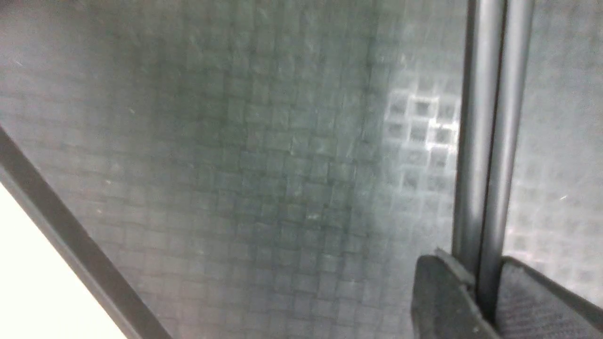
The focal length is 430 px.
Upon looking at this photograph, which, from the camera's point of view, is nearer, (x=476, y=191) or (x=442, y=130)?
(x=476, y=191)

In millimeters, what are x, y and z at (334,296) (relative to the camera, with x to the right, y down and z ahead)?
(12, 58, 207)

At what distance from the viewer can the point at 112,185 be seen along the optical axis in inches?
8.20

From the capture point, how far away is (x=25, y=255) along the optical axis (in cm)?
21.0

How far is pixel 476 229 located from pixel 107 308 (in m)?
0.18

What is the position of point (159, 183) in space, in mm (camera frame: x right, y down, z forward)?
(-73, 3, 207)

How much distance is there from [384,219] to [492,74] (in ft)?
0.38

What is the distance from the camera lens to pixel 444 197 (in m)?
0.20

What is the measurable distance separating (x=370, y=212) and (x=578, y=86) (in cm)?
10.8

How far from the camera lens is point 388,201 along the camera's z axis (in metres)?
0.20

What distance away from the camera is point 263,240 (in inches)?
8.15

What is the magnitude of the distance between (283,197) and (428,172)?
0.228ft

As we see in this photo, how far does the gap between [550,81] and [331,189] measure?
109 mm

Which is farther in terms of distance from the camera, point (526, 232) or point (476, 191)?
point (526, 232)

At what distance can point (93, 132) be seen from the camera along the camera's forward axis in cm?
20.7

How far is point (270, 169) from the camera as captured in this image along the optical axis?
20.4 centimetres

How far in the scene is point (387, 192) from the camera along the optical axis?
202 mm

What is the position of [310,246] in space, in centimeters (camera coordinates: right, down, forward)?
(0.0, 3.4, 20.6)

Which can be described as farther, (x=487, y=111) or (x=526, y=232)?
(x=526, y=232)

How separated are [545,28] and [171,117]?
0.18m

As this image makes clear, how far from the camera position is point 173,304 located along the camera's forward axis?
0.21m
